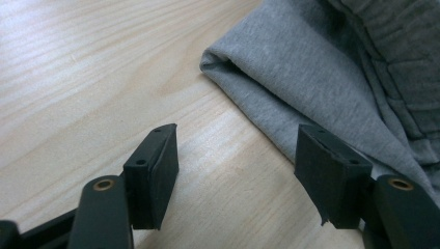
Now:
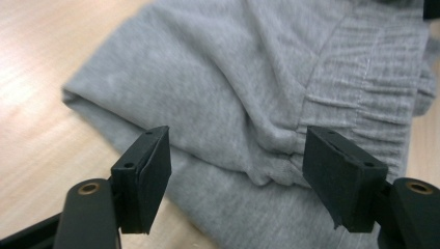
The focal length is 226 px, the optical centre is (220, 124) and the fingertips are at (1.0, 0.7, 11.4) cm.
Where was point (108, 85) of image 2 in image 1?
[264, 54]
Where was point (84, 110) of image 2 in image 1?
[223, 77]
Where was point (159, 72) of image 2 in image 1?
[318, 49]
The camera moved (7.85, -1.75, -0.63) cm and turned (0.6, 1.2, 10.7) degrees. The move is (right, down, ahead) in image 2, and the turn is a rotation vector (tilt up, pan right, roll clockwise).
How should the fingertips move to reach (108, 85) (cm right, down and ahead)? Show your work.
Same point in image 1: (264, 54)
Lens distortion: small
Corrected for the turn = (264, 54) rotated by (-0.6, -1.2, -10.7) degrees = (246, 50)
Disparity in x = 246 - 108 = 138 px
Pixels from centre = 246 - 220 = 26 px
Depth = (focal length * move right - pixels from centre * move ahead) / disparity = (226 * 7.85 - 26 * (-0.63)) / 138 = (1774.1 - (-16.38)) / 138 = 1790.48 / 138 = 13.0 cm
Right of the camera = (x - centre x) * depth / focal length = (108 - 220) * 13.0 / 226 = -6.4 cm
Down from the camera = (y - centre y) * depth / focal length = (85 - 124) * 13.0 / 226 = -2.2 cm
From the fingertips = (right, down, depth) - fingertips = (-6.4, -2.2, 13.0) - (1.0, 0.7, 11.4) = (-7.4, -2.9, 1.6) cm
Is that point where the fingertips would close? no
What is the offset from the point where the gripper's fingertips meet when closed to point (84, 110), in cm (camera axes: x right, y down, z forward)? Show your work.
Same point in image 1: (223, 77)
Lens distortion: small
Corrected for the turn = (223, 77) rotated by (-0.6, -1.2, -10.7) degrees = (210, 80)
Disparity in x = 210 - 84 = 126 px
Pixels from centre = 210 - 220 = -10 px
Depth = (focal length * move right - pixels from centre * move ahead) / disparity = (226 * 7.85 - (-10) * (-0.63)) / 126 = (1774.1 - 6.3) / 126 = 1767.8 / 126 = 14.0 cm
Right of the camera = (x - centre x) * depth / focal length = (84 - 220) * 14.0 / 226 = -8.4 cm
Down from the camera = (y - centre y) * depth / focal length = (110 - 124) * 14.0 / 226 = -0.9 cm
From the fingertips = (right, down, depth) - fingertips = (-8.4, -0.9, 14.0) - (1.0, 0.7, 11.4) = (-9.4, -1.6, 2.6) cm
Is that point where the fingertips would close? no
